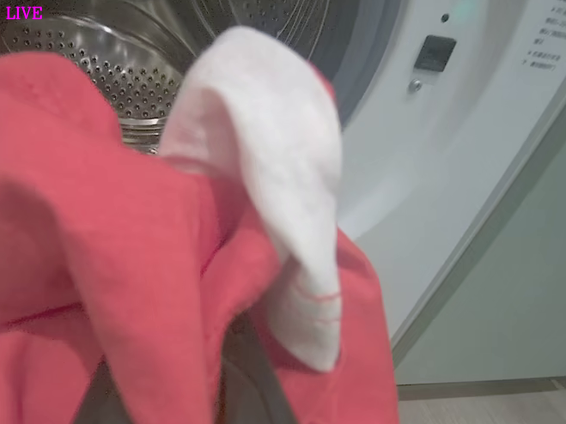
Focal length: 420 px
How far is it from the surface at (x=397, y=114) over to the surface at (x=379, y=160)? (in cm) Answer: 3.8
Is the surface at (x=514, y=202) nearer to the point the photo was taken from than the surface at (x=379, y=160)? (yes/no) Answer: no
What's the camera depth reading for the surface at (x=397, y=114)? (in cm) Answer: 33.4
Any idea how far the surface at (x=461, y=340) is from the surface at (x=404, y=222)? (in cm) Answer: 24.4
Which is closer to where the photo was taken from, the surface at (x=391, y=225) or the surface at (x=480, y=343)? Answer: surface at (x=391, y=225)
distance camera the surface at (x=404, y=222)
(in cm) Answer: 38.1
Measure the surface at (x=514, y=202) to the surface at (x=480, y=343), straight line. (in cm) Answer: 22.7
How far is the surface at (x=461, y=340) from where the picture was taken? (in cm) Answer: 54.4
